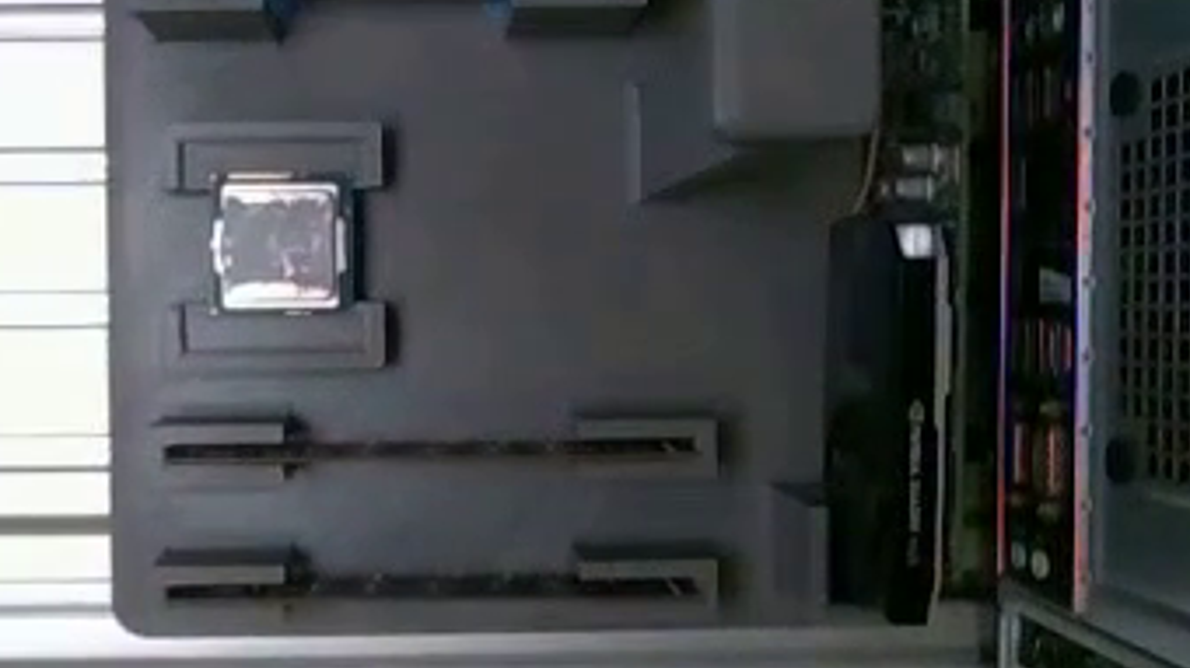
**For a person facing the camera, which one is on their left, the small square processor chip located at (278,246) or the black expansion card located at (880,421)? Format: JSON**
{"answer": "the black expansion card"}

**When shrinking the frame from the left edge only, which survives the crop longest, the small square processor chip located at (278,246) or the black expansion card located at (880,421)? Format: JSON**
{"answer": "the black expansion card"}

